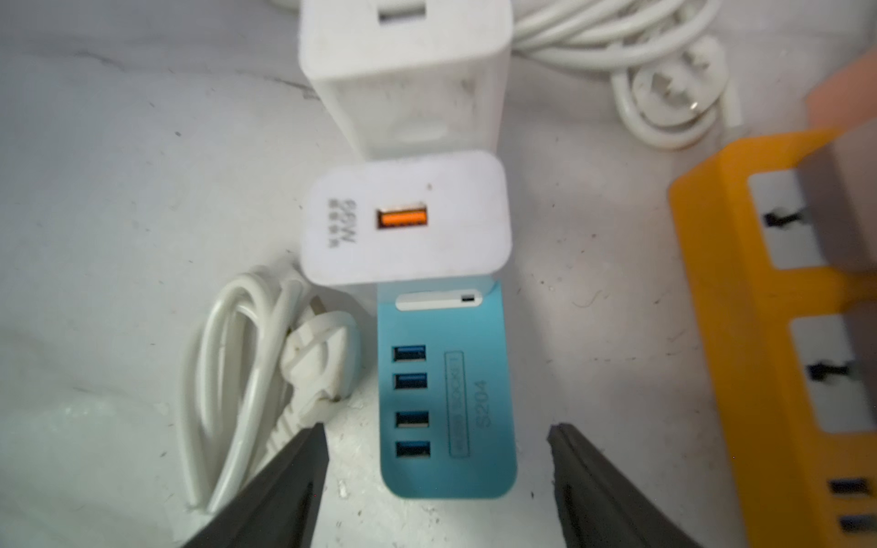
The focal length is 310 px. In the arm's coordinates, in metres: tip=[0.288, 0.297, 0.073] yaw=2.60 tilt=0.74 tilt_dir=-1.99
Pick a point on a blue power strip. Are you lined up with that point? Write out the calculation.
Blue power strip: at (446, 403)
Spot straight below the gripper: (440, 431)
Error right in the picture ≈ 0.002 m
Error up in the picture ≈ 0.010 m
Picture right, in the arm's axes = (cos(yaw), sin(yaw)) = (cos(2.60), sin(2.60)) = (-0.857, 0.516)
Picture up, in the arm's axes = (-sin(yaw), cos(yaw)) = (-0.516, -0.857)
Move = error right * picture right + error up * picture up = 0.002 * (-0.857, 0.516) + 0.010 * (-0.516, -0.857) = (-0.007, -0.008) m
New position = tip + move = (0.288, 0.297) + (-0.007, -0.008) = (0.281, 0.289) m
Distance to move = sqrt((-0.007)^2 + (-0.008)^2) = 0.011 m
Lined up (within 0.02 m)? 0.011 < 0.02, so yes
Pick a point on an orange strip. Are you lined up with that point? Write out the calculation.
Orange strip: at (759, 332)
Spot straight below the gripper: (440, 431)
Error right in the picture ≈ 0.112 m
Error up in the picture ≈ 0.033 m
Picture right, in the arm's axes = (cos(yaw), sin(yaw)) = (cos(2.60), sin(2.60)) = (-0.857, 0.516)
Picture up, in the arm's axes = (-sin(yaw), cos(yaw)) = (-0.516, -0.857)
Move = error right * picture right + error up * picture up = 0.112 * (-0.857, 0.516) + 0.033 * (-0.516, -0.857) = (-0.113, 0.030) m
New position = tip + move = (0.288, 0.297) + (-0.113, 0.030) = (0.175, 0.327) m
Distance to move = sqrt((-0.113)^2 + 0.030^2) = 0.117 m
Lined up (within 0.02 m)? 0.117 >= 0.02, so no
